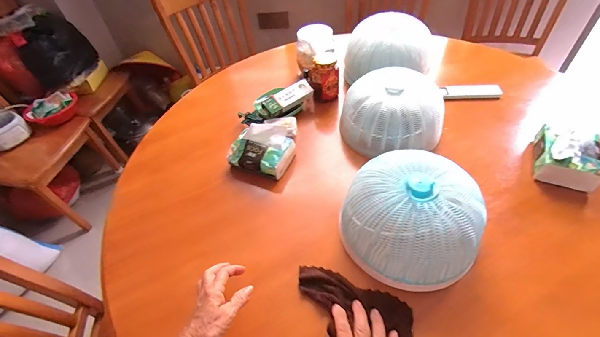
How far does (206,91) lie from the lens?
0.95m

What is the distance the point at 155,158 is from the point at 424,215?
0.66 m

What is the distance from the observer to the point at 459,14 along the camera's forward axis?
1721 millimetres

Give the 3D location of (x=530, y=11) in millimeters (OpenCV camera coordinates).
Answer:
(1064, -725, 1411)

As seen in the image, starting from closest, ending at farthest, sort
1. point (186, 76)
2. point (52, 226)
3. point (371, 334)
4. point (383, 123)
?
point (371, 334) → point (383, 123) → point (52, 226) → point (186, 76)

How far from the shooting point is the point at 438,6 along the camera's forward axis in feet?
5.72

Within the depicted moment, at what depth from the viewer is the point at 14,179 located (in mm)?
1297

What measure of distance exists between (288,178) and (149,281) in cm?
34.1

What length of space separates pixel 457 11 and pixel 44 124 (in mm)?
2212

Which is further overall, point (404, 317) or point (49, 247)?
point (49, 247)

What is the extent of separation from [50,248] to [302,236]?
1466 millimetres

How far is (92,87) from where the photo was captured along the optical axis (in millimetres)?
1620

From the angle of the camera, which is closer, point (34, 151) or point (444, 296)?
point (444, 296)

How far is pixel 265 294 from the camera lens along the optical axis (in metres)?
0.52

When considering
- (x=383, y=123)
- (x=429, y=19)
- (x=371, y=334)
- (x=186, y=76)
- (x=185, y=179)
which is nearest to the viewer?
(x=371, y=334)

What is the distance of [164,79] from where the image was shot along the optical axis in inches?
75.57

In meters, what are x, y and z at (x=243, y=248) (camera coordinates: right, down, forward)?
(-0.108, 0.154, 0.580)

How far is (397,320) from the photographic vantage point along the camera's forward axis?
468mm

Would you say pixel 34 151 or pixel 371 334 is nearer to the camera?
pixel 371 334

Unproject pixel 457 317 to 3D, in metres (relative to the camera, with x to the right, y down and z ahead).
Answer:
(0.242, 0.229, 0.469)

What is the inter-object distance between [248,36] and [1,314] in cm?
154.8

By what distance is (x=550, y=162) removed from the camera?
1.942ft

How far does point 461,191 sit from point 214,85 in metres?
0.78
